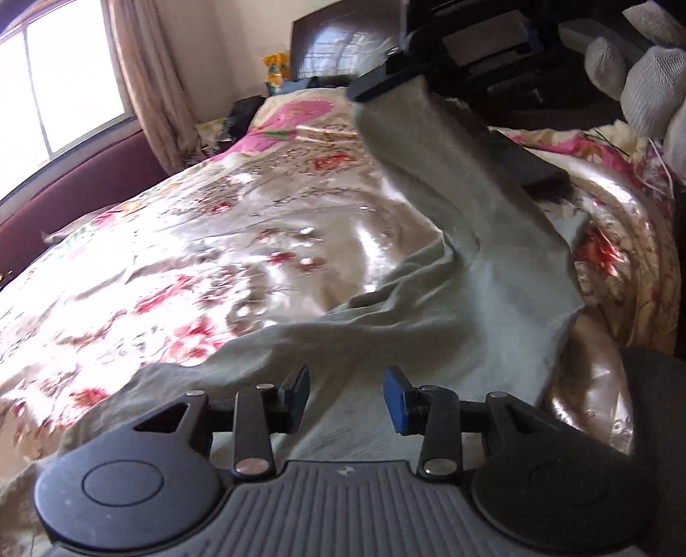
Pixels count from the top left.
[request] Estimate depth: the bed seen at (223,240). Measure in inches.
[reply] 17.9 in.
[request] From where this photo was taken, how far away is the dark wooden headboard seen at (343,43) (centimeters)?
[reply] The depth is 101.5 cm.
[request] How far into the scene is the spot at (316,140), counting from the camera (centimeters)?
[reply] Maybe 79.3 cm.
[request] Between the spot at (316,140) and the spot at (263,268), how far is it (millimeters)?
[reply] Roughly 580 mm in a straight line.
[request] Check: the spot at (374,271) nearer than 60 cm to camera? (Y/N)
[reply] Y
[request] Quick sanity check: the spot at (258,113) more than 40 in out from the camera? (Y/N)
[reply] Y
